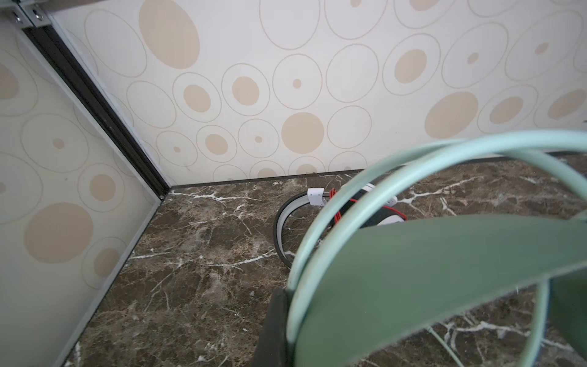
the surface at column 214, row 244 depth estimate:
43.5 centimeters
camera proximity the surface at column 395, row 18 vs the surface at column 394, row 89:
the surface at column 395, row 18
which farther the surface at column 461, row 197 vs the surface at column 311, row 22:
the surface at column 461, row 197
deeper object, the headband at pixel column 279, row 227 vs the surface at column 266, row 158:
the surface at column 266, row 158
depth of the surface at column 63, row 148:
39.9 centimeters
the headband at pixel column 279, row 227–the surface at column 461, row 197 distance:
38.0 centimeters
